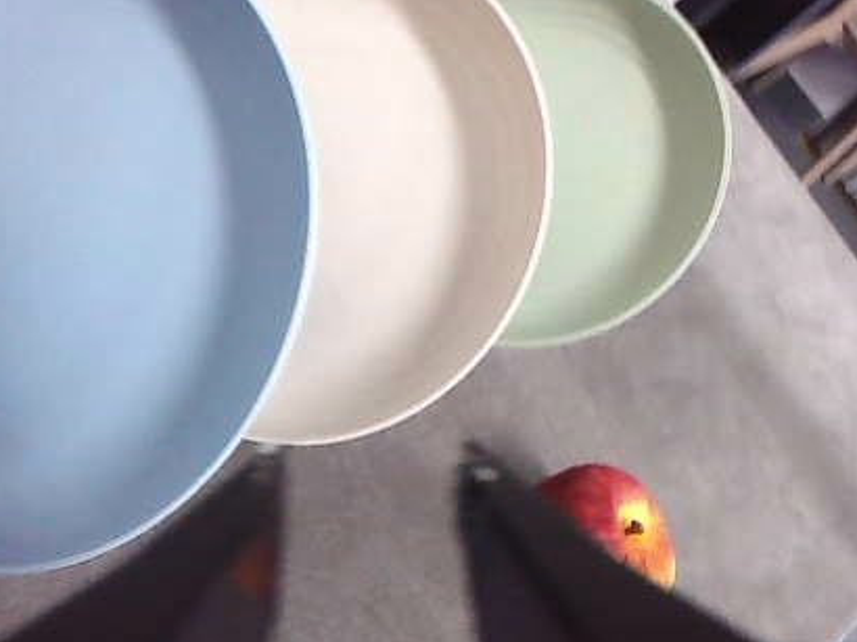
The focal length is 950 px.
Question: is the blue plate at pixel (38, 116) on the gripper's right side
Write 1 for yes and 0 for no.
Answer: 0

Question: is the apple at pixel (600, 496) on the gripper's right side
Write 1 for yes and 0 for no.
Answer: 1

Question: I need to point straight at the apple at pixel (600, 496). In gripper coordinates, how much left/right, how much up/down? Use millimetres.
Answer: The gripper should go 101 mm to the right and 165 mm down.

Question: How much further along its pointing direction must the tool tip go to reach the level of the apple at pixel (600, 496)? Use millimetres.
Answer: Looks like 249 mm.

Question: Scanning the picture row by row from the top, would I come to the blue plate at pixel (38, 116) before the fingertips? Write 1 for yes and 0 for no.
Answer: 1.

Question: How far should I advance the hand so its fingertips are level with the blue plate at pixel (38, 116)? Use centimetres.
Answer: Something like 19.5 cm.

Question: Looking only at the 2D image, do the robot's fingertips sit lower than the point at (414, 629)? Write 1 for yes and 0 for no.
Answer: 0.

